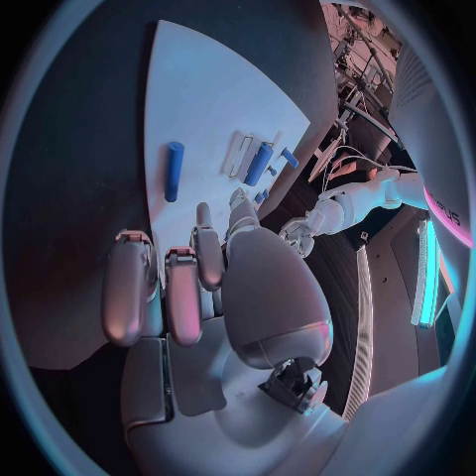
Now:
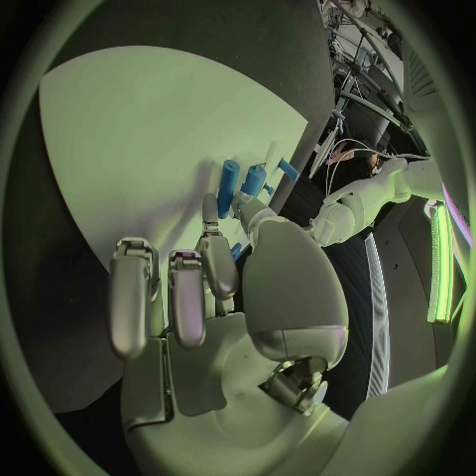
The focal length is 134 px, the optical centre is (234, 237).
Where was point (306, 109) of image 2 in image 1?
[310, 111]
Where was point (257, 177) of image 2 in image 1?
[266, 151]
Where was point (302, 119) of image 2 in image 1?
[305, 119]
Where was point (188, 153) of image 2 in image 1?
[223, 117]
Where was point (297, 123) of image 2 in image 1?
[300, 121]
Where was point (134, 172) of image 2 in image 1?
[190, 114]
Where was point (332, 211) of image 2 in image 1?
[325, 205]
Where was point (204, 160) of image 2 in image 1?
[231, 126]
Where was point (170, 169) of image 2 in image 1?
[210, 123]
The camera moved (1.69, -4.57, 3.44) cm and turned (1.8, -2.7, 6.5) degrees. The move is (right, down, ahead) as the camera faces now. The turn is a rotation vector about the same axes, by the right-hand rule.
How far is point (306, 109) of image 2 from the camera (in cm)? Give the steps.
In image 1: (310, 111)
Lens distortion: too large to triangulate
Estimated depth: about 20.5 cm
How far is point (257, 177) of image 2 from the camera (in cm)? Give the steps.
In image 1: (266, 151)
Lens distortion: too large to triangulate
Estimated depth: about 14.0 cm
